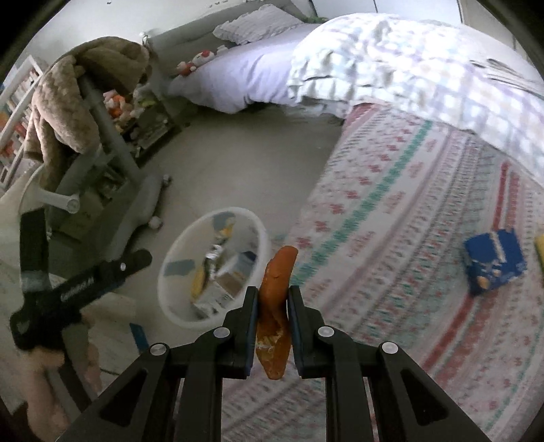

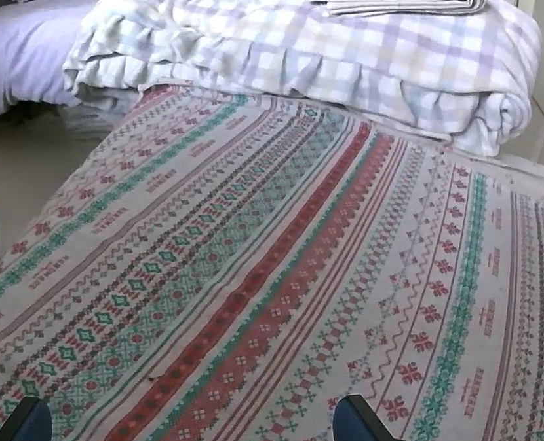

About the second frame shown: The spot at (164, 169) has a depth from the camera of 383 mm.
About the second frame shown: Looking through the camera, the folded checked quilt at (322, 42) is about 444 mm away.
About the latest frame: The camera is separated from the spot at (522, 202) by 405 mm.
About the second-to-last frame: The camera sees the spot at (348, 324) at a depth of 173 mm.
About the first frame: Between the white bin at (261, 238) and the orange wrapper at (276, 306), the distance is 140 mm.
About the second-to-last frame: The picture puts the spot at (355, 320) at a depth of 172 mm.
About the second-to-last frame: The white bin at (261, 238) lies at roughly 244 mm from the camera.
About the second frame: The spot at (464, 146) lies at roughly 446 mm from the camera.
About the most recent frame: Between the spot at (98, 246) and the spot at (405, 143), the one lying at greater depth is the spot at (405, 143).
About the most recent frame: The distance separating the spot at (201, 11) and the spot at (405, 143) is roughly 329 mm.
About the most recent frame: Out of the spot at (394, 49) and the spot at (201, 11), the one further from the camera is the spot at (201, 11).
